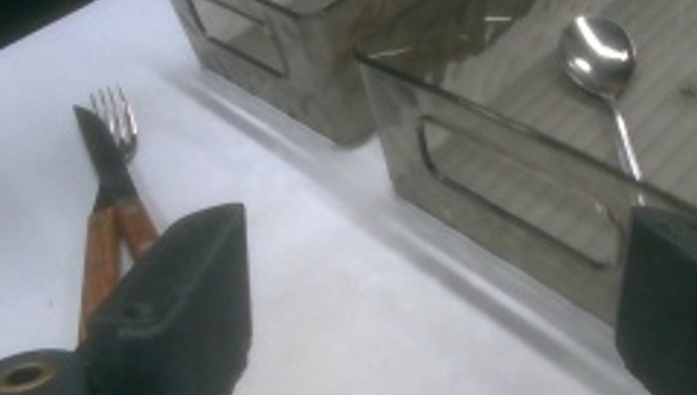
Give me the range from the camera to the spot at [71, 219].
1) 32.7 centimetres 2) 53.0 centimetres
1) 32.7 centimetres
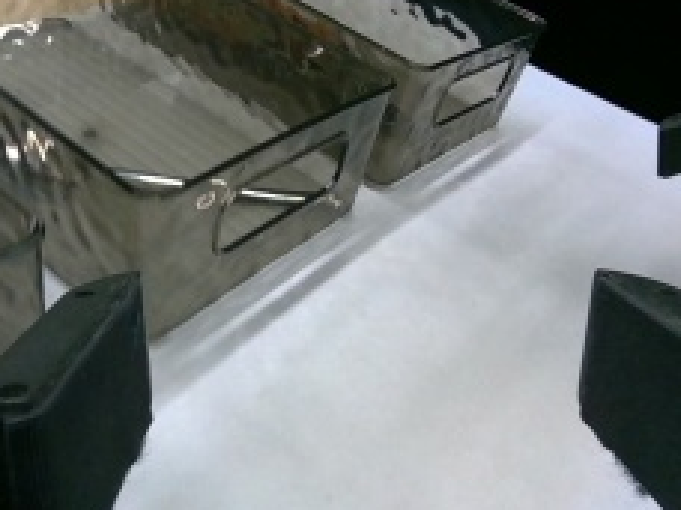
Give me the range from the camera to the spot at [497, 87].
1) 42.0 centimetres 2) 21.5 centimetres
1) 42.0 centimetres
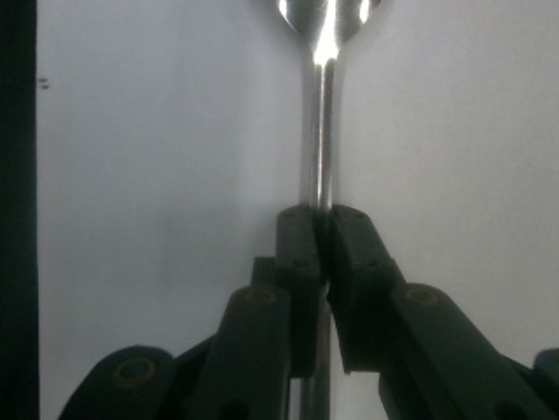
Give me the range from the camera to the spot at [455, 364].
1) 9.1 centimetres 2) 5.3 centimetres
2) 5.3 centimetres
